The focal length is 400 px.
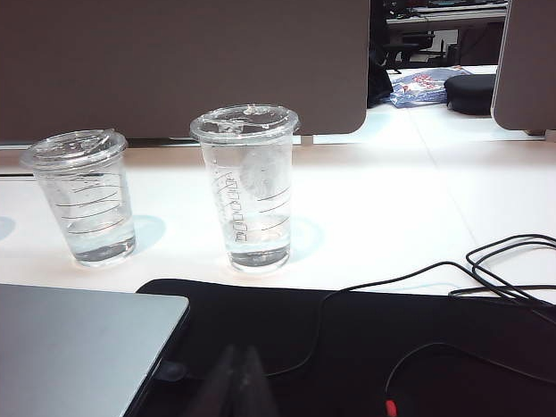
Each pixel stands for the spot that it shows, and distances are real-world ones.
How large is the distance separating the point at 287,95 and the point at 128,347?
1.694 ft

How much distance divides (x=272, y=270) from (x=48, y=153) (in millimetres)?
240

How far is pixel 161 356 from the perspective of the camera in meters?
0.289

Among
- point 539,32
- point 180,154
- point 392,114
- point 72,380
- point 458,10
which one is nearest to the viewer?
point 72,380

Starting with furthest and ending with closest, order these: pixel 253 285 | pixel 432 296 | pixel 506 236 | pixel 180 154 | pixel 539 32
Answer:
pixel 180 154 > pixel 539 32 > pixel 506 236 > pixel 253 285 > pixel 432 296

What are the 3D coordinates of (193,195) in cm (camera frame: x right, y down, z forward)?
(-12.1, -1.8, 58.0)

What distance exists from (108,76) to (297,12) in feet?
1.138

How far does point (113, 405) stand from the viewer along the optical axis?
0.252 m

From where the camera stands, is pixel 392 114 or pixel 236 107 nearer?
pixel 236 107

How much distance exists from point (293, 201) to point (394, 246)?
16.1 centimetres

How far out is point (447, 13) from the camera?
321.0 centimetres

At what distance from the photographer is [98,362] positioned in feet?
0.926

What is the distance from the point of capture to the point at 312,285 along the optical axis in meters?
0.383

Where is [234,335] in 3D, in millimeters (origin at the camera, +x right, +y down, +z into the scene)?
(-34, 99, 319)

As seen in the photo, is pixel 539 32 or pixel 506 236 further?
pixel 539 32

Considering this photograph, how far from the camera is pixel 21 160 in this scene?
14.93 inches

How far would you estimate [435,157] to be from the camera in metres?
0.650

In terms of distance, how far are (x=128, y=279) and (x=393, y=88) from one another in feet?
2.743

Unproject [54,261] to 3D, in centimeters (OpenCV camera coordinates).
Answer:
(-24.5, 5.8, 45.0)

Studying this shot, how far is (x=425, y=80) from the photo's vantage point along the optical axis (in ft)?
3.469

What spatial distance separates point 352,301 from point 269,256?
0.095 meters

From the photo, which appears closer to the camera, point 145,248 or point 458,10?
point 145,248

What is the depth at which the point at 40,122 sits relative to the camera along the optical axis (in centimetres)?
78.3
